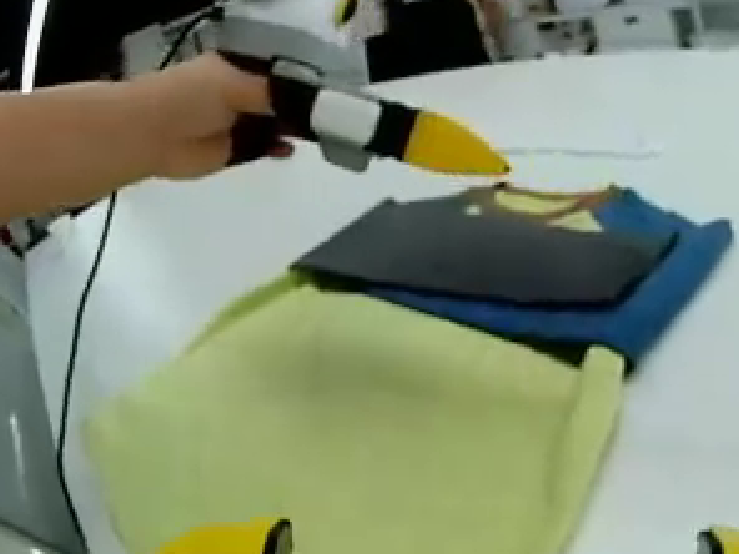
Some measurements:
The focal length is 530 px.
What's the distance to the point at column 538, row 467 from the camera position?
Roughly 0.208 meters
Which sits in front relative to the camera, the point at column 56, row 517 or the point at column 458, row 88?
The point at column 56, row 517
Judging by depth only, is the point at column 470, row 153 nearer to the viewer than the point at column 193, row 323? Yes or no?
Yes
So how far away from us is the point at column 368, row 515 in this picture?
Roughly 0.222 meters
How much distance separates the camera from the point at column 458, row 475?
Roughly 0.221 meters
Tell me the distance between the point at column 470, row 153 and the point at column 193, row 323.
Roughly 0.338 meters
